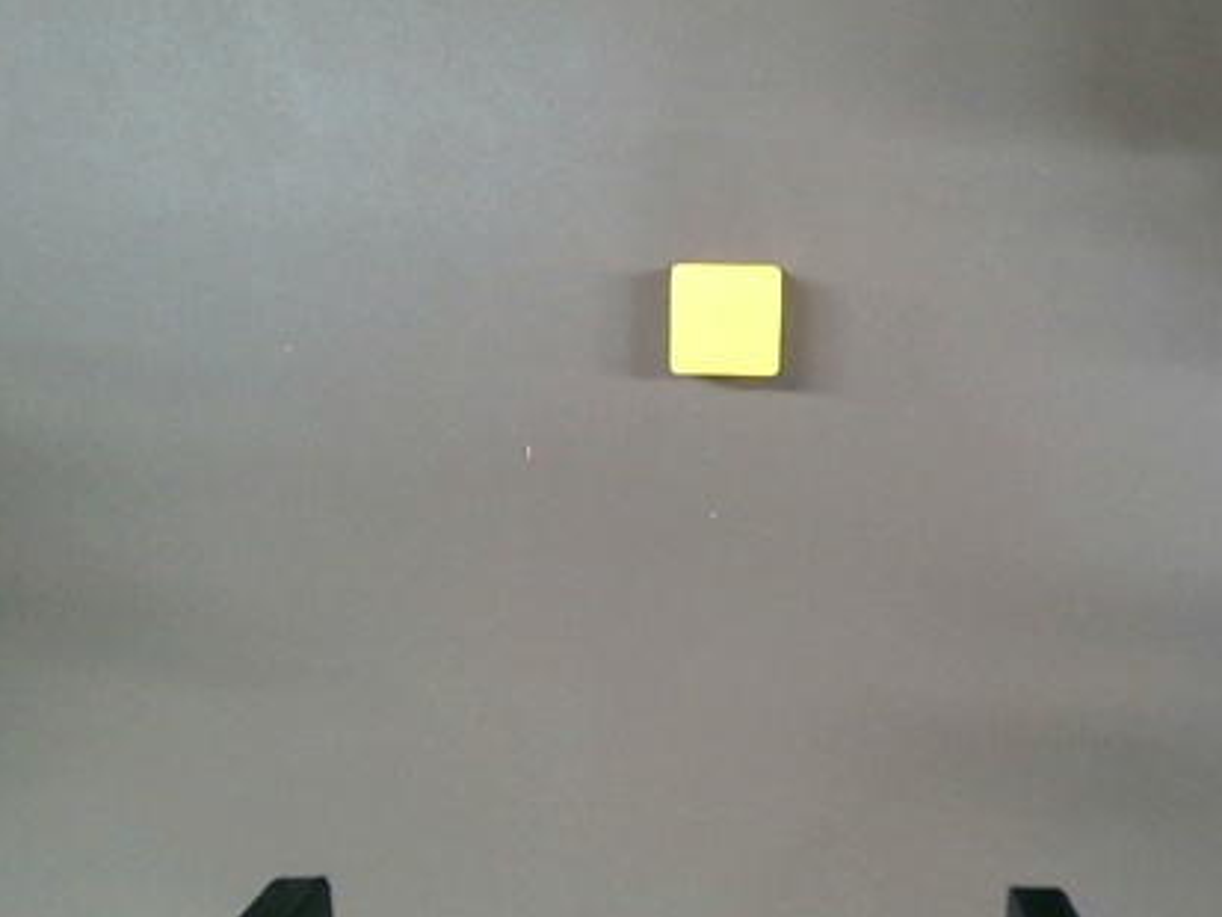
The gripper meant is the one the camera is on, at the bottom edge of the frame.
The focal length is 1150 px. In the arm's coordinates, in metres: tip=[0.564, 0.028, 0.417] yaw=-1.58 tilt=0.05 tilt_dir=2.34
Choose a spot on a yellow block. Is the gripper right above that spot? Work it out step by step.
Yellow block: pixel (726, 317)
Going straight down, the gripper lands at: (755, 491)
Error right in the picture ≈ -0.010 m
Error up in the picture ≈ 0.087 m
Picture right, in the arm's axes = (cos(yaw), sin(yaw)) = (cos(-1.58), sin(-1.58)) = (-0.009, -1.000)
Picture up, in the arm's axes = (-sin(yaw), cos(yaw)) = (1.000, -0.009)
Move = error right · picture right + error up · picture up = -0.010 · (-0.009, -1.000) + 0.087 · (1.000, -0.009) = (0.087, 0.009) m
New position = tip + move = (0.564, 0.028) + (0.087, 0.009) = (0.651, 0.037) m
Distance to move = √(0.087² + 0.009²) = 0.087 m
Lined up (within 0.02 m)? 0.087 ≥ 0.02, so no
